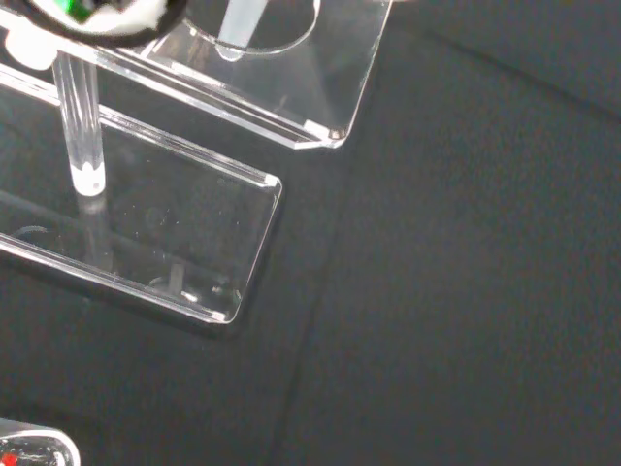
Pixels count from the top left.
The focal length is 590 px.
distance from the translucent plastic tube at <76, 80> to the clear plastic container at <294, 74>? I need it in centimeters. about 10.9 centimetres
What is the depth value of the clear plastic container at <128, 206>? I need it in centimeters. about 33.6 centimetres
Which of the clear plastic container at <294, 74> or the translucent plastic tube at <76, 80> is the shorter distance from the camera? the clear plastic container
